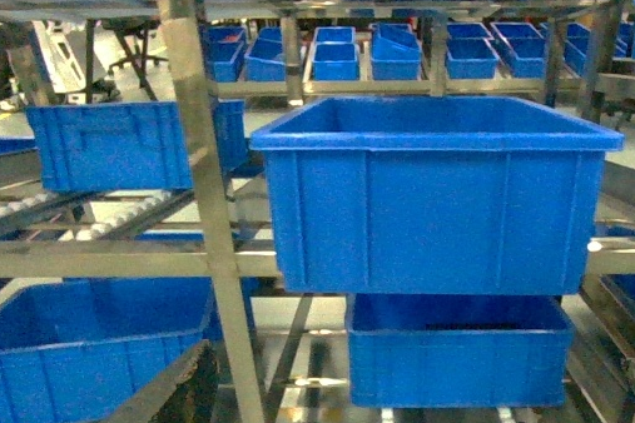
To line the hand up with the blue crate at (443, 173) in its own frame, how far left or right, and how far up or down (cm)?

right: 4.5cm and down: 11.8cm

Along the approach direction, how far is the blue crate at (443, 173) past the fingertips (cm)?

37.6cm

